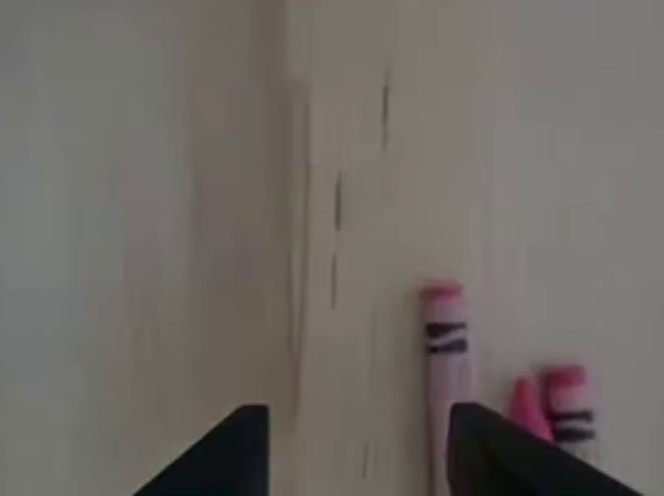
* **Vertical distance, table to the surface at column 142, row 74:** 0.000 m.
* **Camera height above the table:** 0.160 m.
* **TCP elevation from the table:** 0.054 m.
